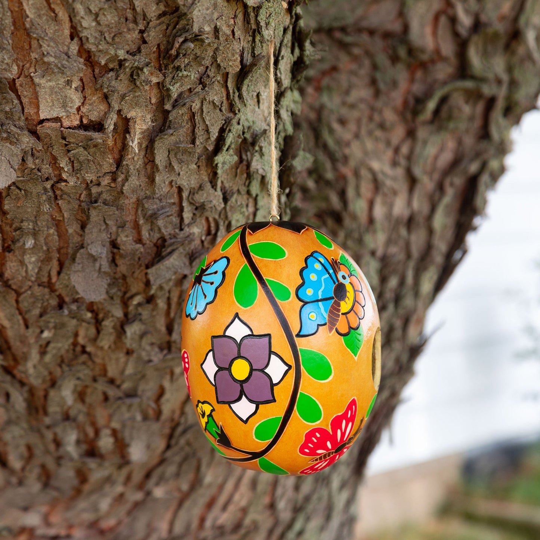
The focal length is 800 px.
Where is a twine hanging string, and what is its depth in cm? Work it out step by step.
Position in the image: (273, 153)
Endpoints: (271, 41), (276, 219)
Span in the image = sqrt((276 - 271)^2 + (219 - 41)^2) = 178 px
True span ≈ 10.8 cm
Distance = focal length * true span / span in the image = 800 * 10.8 / 178 = 48.5 cm
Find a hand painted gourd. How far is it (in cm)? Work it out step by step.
Position in the image: (281, 349)
Endpoints: (270, 223), (290, 474)
Span in the image = sqrt((290 - 270)^2 + (474 - 223)^2) = 252 px
True span ≈ 14.6 cm
Distance = focal length * true span / span in the image = 800 * 14.6 / 252 = 46.3 cm
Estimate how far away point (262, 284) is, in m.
0.457
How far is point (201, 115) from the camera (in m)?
0.490
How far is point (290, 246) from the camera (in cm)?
47.1
